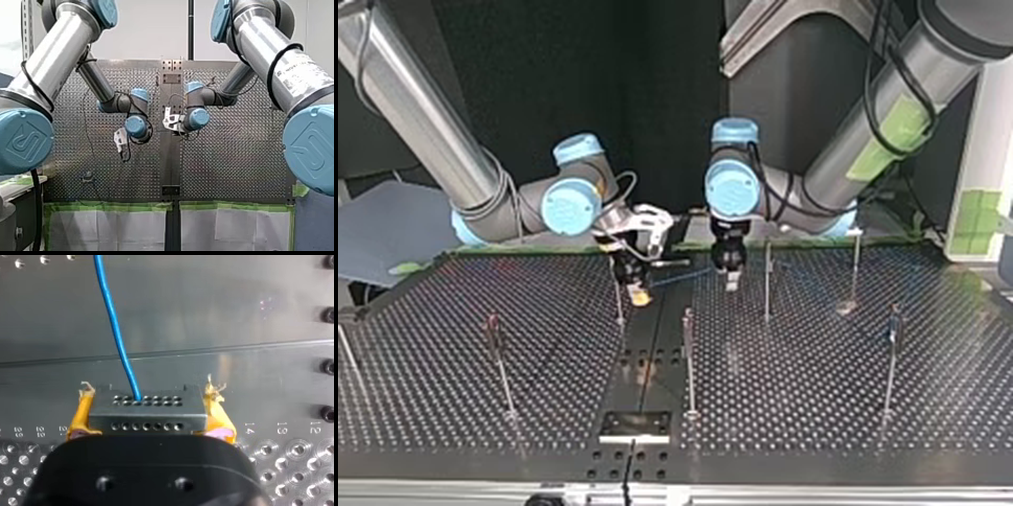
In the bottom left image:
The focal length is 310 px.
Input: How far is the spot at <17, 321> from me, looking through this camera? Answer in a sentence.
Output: From where the picture was taken, the spot at <17, 321> is about 8.9 inches away.
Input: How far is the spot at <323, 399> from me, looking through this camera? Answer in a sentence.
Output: From where the picture was taken, the spot at <323, 399> is about 8.1 inches away.
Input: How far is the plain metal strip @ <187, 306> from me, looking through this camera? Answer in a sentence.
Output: From where the picture was taken, the plain metal strip @ <187, 306> is about 8.1 inches away.
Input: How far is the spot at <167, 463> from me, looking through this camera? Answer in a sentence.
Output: From where the picture was taken, the spot at <167, 463> is about 3.0 inches away.
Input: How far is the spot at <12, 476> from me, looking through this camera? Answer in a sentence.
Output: From where the picture was taken, the spot at <12, 476> is about 10.2 inches away.
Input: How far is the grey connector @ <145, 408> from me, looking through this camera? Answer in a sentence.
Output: From where the picture was taken, the grey connector @ <145, 408> is about 4.4 inches away.
